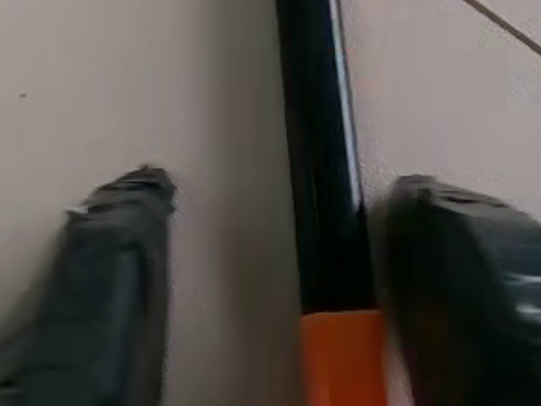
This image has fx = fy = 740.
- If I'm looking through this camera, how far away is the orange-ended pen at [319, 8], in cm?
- ~10.1 cm.
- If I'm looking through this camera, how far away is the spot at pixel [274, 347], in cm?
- ~9.8 cm.
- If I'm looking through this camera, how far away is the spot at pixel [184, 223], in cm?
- ~10.2 cm.
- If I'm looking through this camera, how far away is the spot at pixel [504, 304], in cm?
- ~6.9 cm.
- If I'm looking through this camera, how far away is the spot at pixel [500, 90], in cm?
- ~11.1 cm.
